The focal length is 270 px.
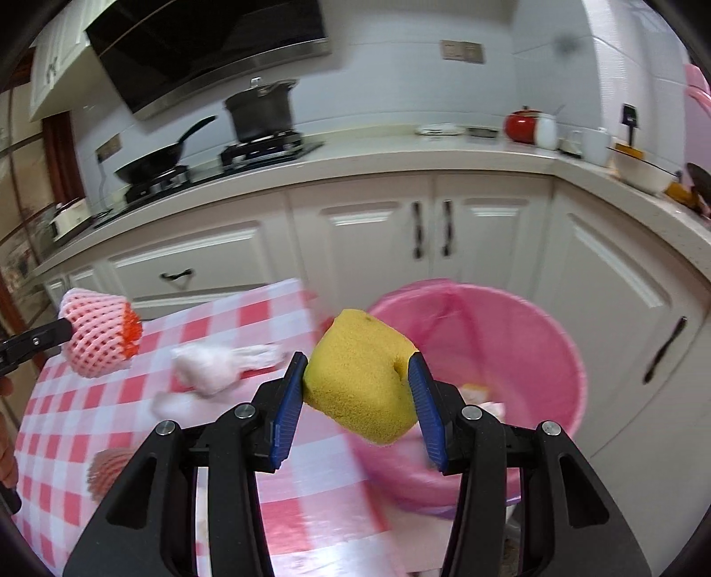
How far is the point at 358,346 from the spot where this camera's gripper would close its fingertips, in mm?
13

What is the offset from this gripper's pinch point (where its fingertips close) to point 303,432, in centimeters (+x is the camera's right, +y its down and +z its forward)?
(-5.8, 10.9, 12.7)

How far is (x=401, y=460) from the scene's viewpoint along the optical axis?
0.157 m

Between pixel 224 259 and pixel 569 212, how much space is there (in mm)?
798

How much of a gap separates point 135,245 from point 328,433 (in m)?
0.737

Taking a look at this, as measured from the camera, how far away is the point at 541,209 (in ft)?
1.644

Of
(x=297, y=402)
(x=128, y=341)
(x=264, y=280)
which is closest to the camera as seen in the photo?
(x=297, y=402)

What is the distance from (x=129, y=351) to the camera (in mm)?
169

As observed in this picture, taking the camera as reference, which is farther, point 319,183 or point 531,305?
point 319,183

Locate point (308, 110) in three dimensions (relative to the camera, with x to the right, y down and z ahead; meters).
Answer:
(-0.190, -0.704, 0.875)

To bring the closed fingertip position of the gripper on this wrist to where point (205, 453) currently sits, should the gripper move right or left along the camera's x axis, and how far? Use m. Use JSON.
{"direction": "left", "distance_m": 0.047}

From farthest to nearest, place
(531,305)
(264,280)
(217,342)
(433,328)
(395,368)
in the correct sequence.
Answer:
1. (264,280)
2. (217,342)
3. (433,328)
4. (531,305)
5. (395,368)

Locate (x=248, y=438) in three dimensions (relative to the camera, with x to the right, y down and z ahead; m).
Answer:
(-0.032, 0.043, 0.068)

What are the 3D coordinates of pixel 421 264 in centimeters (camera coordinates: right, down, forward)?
(14.6, -6.5, 60.7)

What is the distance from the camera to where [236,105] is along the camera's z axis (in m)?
0.578

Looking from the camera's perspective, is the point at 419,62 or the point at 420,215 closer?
the point at 420,215

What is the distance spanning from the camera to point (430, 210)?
533mm

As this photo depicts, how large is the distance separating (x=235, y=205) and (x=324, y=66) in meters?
0.718

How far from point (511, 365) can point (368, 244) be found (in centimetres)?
38.3

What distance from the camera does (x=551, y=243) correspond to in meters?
0.520

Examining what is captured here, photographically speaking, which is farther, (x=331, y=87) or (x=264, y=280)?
(x=331, y=87)

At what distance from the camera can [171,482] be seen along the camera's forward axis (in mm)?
44

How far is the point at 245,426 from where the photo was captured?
69 mm

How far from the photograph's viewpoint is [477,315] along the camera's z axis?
317 millimetres

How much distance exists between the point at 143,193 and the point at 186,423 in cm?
91.6

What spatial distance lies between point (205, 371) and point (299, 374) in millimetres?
236

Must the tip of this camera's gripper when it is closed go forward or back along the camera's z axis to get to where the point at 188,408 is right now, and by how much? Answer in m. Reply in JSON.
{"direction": "forward", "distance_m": 0.068}
